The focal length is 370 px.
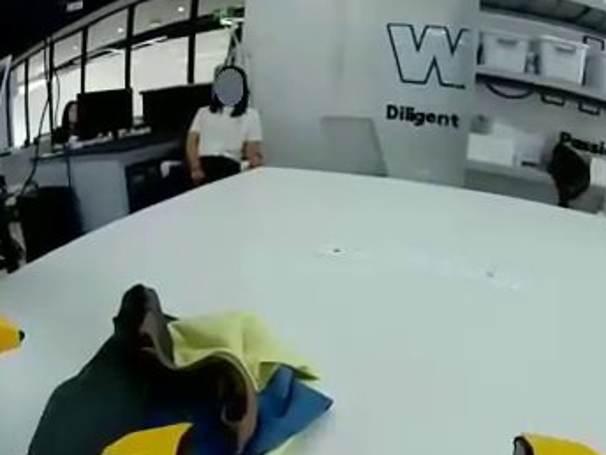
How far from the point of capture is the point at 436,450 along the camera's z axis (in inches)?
8.44

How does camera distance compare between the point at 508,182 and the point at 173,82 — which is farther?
the point at 173,82

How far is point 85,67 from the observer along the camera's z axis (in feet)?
13.102

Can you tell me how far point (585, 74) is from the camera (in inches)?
60.69

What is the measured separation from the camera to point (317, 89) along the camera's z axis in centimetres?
257.3

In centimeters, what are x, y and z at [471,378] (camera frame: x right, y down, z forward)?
(14.6, 13.1, 28.3)

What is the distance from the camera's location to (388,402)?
26.4 cm

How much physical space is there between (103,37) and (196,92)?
200.1 centimetres

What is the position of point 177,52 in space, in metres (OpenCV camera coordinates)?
(-1.387, -1.903, 3.546)

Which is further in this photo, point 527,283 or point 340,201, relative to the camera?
point 340,201

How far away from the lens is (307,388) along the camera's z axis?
262 millimetres

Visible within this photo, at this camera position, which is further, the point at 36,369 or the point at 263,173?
the point at 263,173

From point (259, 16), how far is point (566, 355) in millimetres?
2860

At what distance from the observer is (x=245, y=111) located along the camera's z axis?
7.491 ft

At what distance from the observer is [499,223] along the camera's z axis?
712 millimetres

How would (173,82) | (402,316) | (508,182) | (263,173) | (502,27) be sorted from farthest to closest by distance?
(173,82) → (502,27) → (508,182) → (263,173) → (402,316)

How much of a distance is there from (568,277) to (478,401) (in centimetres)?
34.7

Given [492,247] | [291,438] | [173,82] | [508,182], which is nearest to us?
[291,438]

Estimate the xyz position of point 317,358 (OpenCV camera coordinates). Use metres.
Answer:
(0.012, 0.118, 0.321)

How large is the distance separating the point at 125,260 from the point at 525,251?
0.665m

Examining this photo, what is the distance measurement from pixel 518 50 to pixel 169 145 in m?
2.159

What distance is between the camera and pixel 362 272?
1.598 feet

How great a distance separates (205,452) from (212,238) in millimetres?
434
